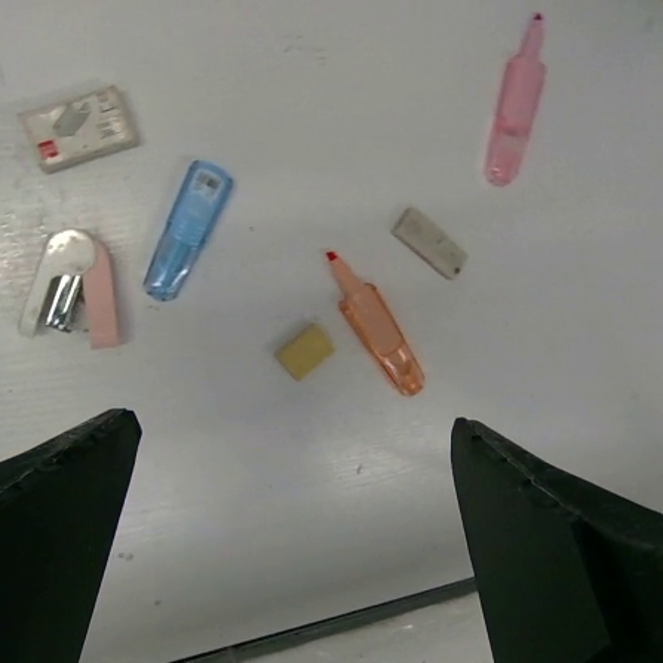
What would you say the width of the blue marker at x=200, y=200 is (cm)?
2.4 centimetres
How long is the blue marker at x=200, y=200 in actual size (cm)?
8.4 centimetres
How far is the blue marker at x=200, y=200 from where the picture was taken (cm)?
33.9 centimetres
